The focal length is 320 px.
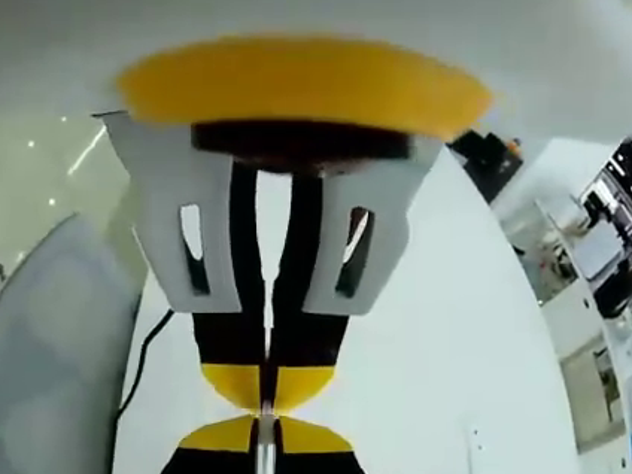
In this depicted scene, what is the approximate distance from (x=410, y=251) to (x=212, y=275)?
0.695 meters

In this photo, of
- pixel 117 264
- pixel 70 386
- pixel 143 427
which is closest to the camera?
pixel 70 386

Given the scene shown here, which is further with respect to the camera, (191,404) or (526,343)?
(526,343)

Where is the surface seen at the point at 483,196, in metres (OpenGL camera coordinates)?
(1.448, 0.372, -2.415)

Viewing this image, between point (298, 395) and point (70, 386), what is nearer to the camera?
point (298, 395)

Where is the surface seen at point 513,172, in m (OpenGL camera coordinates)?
(1.694, 0.576, -2.254)

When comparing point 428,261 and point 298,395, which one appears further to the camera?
point 428,261

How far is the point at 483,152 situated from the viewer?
2.353 m

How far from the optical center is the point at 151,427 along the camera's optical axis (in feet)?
0.908

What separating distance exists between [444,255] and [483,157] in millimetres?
2048

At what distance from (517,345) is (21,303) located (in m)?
1.013

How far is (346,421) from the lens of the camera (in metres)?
0.390

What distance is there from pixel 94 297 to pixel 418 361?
52.7 cm

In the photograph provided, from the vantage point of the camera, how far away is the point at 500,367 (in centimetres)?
61.1

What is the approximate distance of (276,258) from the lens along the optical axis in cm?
53.2

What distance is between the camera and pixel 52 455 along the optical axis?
166mm

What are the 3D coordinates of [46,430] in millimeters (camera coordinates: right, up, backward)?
(-254, -186, -175)

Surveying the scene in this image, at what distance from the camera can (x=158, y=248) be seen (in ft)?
0.248

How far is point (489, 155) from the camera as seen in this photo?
231.6 centimetres

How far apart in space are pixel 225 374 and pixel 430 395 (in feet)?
1.665

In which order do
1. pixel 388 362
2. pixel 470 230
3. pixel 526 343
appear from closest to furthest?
1. pixel 388 362
2. pixel 526 343
3. pixel 470 230

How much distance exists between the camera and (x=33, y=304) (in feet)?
0.697

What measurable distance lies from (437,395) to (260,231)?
44.1cm
